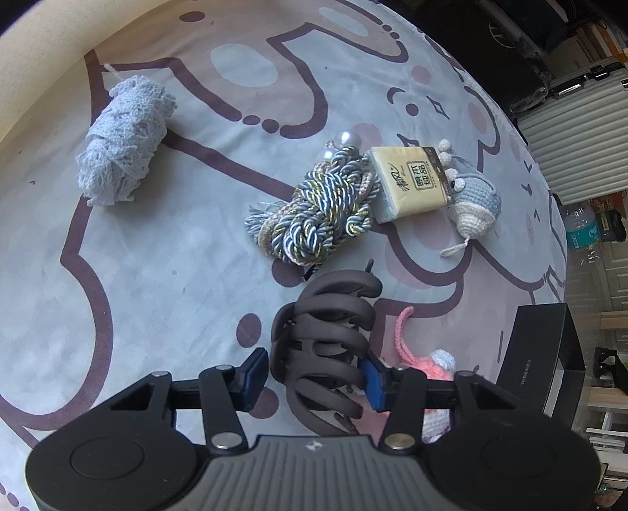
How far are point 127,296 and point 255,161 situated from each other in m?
0.117

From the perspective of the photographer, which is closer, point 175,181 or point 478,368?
point 175,181

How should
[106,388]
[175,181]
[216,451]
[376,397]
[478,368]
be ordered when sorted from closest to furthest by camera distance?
[216,451] → [376,397] → [106,388] → [175,181] → [478,368]

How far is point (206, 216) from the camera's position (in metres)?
0.164

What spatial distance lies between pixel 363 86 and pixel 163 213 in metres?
0.211

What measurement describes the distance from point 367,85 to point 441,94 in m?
0.128

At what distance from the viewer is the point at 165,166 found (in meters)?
0.155

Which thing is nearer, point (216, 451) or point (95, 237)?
point (216, 451)

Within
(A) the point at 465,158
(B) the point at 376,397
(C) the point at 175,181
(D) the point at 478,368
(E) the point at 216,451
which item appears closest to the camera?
(E) the point at 216,451

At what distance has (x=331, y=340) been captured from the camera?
12.6 centimetres

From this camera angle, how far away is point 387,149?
193 millimetres

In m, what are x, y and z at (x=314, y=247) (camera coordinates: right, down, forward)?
(0.001, -0.021, 0.152)

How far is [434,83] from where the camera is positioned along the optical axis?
278 millimetres

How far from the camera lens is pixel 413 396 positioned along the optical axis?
0.080m

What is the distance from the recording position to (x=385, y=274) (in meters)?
0.211

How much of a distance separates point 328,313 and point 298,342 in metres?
0.019

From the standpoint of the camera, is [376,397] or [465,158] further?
[465,158]

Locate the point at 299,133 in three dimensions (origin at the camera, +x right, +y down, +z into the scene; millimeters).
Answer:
(-10, -112, 193)

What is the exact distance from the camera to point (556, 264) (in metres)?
0.384

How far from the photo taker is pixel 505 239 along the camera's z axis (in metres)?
0.297

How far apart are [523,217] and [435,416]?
0.333 meters

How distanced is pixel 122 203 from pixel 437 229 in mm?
244

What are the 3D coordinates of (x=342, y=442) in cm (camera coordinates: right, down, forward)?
(0.7, 3.6, 6.1)
